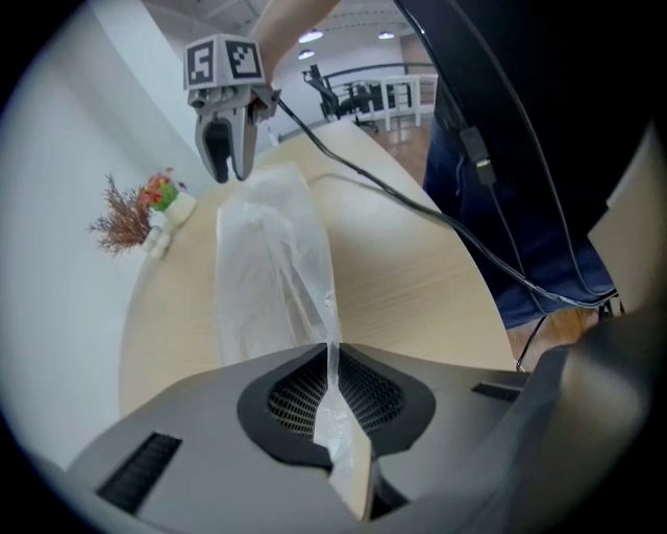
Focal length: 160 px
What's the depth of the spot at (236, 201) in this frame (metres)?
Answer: Around 0.307 metres.
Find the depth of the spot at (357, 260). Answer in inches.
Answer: 6.0 inches or so.
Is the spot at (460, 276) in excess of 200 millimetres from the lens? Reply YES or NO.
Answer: NO.
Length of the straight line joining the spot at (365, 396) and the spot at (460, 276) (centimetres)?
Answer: Roughly 11.9 centimetres.
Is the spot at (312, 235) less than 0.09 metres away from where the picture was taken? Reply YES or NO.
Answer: NO.
